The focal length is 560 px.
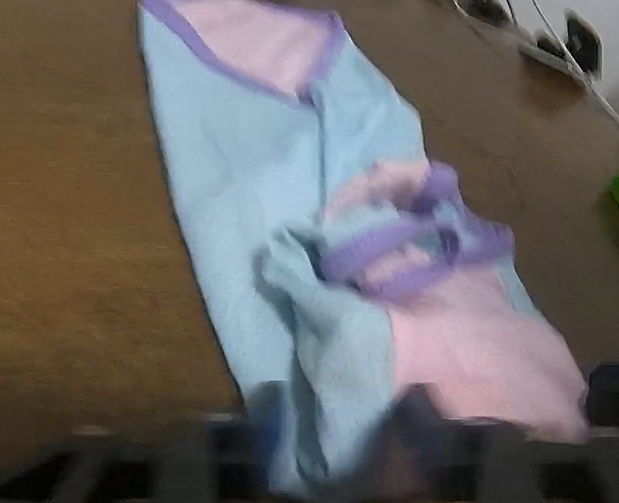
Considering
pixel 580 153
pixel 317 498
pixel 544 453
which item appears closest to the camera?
pixel 544 453

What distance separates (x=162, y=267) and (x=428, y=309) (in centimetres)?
9.9

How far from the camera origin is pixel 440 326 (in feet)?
0.627

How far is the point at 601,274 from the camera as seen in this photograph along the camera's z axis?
30.8 centimetres

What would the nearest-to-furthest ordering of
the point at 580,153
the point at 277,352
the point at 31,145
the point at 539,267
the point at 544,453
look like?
the point at 544,453 → the point at 277,352 → the point at 31,145 → the point at 539,267 → the point at 580,153

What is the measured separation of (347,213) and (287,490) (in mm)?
120

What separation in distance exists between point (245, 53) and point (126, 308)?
208 mm

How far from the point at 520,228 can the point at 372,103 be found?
4.49 inches

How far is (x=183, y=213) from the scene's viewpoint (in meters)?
0.219

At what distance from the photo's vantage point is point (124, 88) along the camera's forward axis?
0.895ft

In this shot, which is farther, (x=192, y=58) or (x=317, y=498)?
(x=192, y=58)

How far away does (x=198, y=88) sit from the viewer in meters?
0.284

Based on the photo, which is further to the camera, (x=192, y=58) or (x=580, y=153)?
(x=580, y=153)

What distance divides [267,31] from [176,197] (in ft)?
0.654

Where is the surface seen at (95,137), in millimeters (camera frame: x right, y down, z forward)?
(-98, -52, 239)

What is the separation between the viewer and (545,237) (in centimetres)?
31.3

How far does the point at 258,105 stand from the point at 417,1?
38.3cm

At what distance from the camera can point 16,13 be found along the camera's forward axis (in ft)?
0.971

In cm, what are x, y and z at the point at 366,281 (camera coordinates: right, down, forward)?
(2.1, 1.1, 20.1)

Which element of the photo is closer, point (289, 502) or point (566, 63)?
point (289, 502)

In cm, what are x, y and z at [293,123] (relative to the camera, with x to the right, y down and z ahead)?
(-0.9, -6.7, 28.8)

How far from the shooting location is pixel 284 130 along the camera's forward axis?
0.281 meters

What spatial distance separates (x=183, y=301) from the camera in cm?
19.5
